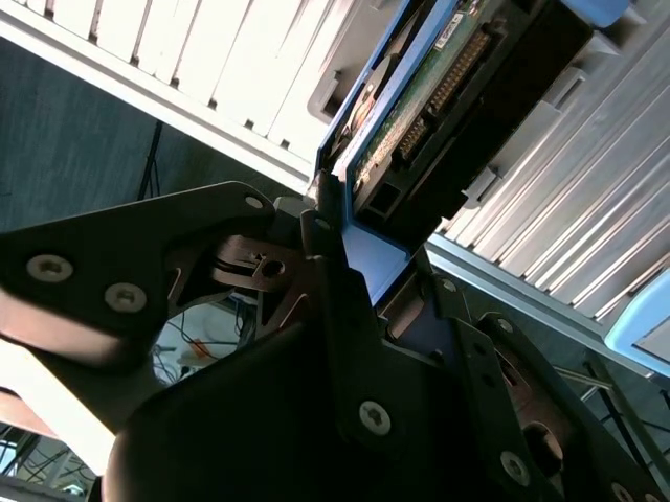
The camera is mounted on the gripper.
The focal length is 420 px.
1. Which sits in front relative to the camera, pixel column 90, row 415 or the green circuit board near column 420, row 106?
pixel column 90, row 415
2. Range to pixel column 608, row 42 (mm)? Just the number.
323
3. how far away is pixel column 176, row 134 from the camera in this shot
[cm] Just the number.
121.5
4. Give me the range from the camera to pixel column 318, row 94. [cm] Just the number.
37.9
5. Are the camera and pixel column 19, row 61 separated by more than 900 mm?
yes
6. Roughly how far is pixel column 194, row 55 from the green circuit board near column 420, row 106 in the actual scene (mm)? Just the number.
339
